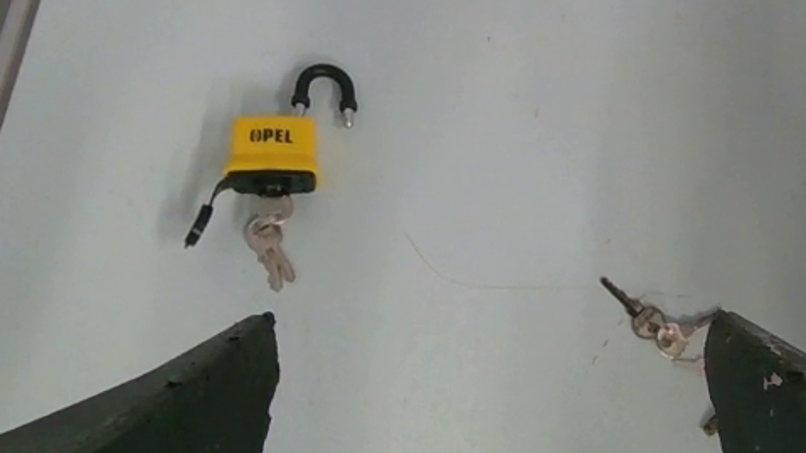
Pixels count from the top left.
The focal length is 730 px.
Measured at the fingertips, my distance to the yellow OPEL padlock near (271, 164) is 27 cm.
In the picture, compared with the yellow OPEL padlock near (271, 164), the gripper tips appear lower.
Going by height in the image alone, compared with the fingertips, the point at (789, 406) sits lower.
